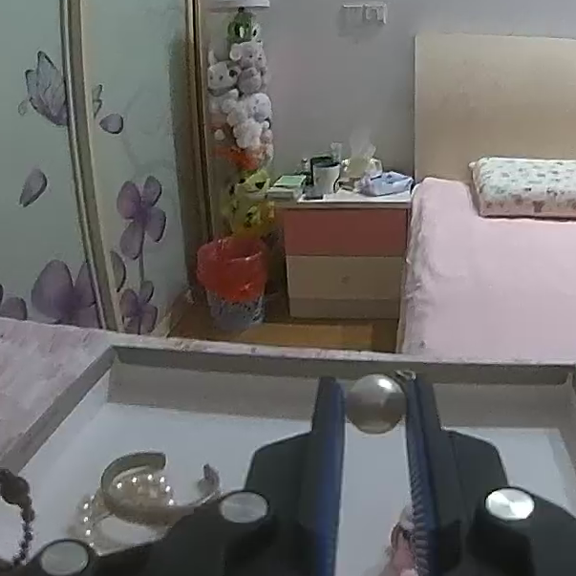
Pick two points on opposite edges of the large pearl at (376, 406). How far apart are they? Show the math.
Actual span ~ 1.3 cm
Opposite edges: (376, 373), (376, 434)
Span in pixels = 434 - 373 = 61 px
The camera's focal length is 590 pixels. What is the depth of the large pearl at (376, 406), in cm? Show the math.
Distance = focal length * actual span / span in pixels = 590 * 1.3 / 61 = 12.6 cm
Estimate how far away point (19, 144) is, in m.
1.240
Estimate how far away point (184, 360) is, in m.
0.389
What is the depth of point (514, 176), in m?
1.931
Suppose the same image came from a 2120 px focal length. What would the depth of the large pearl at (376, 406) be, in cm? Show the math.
Distance = focal length * actual span / span in pixels = 2120 * 1.3 / 61 = 45.2 cm
